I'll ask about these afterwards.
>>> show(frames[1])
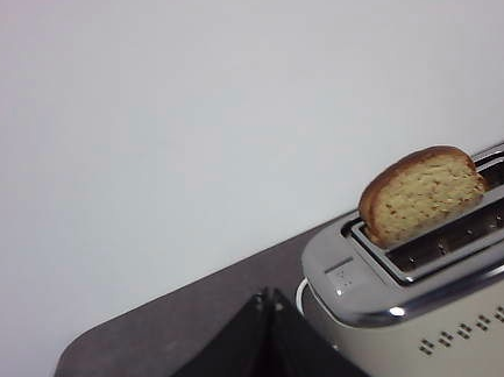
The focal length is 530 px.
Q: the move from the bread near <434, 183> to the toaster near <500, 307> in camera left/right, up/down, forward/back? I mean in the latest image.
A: right: 1.9 cm, down: 8.5 cm and back: 7.7 cm
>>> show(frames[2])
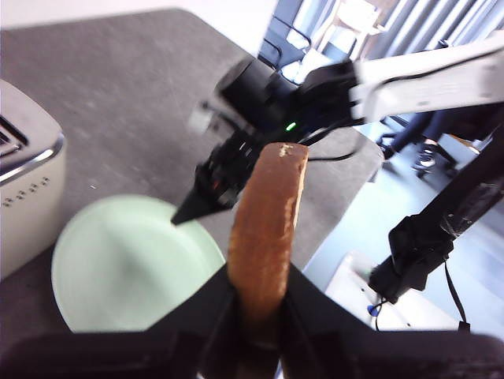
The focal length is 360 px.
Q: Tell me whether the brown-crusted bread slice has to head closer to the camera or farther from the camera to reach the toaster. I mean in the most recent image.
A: farther
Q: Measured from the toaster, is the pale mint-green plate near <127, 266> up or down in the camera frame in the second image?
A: down
